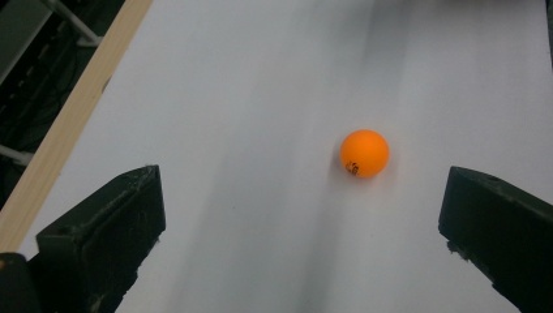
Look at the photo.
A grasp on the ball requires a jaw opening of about 3.9 cm.
